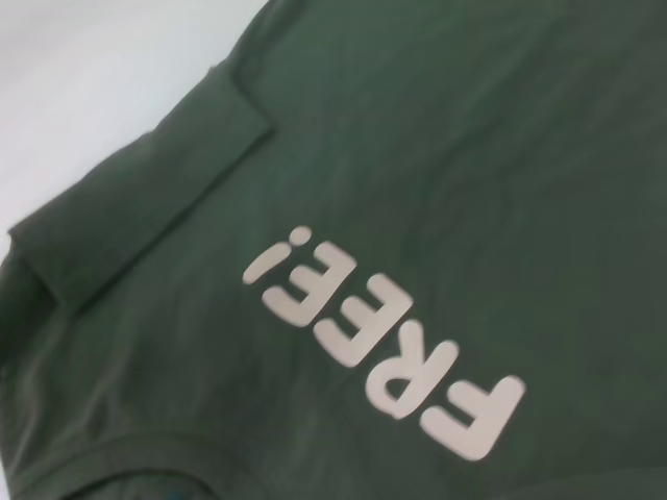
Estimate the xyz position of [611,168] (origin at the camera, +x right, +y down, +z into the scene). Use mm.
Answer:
(154, -48, 360)

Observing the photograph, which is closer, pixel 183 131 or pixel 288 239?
pixel 288 239

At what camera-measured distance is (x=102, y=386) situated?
37.6cm

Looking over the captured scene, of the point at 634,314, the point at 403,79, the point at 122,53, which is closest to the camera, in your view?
the point at 634,314

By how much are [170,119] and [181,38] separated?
112 mm

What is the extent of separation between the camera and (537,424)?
0.974ft

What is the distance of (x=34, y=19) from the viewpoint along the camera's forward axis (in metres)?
0.62

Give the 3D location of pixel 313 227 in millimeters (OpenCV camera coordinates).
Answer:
(-16, -16, 397)

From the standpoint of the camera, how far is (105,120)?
515mm

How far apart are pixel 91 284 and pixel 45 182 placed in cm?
12.2

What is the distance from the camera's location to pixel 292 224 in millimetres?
403

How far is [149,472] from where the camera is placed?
33.5 cm

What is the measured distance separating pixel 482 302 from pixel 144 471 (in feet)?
0.66

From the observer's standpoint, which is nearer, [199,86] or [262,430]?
[262,430]

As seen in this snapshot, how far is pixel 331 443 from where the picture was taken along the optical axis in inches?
12.45

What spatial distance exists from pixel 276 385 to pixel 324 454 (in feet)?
0.15

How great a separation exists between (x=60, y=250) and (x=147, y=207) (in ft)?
0.21

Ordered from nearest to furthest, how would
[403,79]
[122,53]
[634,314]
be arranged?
1. [634,314]
2. [403,79]
3. [122,53]

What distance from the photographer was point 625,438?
0.934ft

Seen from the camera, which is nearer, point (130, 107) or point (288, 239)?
point (288, 239)

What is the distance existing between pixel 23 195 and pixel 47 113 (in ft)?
0.29

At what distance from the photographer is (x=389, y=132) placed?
42.6 cm

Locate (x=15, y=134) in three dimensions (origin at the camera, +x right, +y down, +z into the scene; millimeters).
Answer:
(-272, -99, 535)
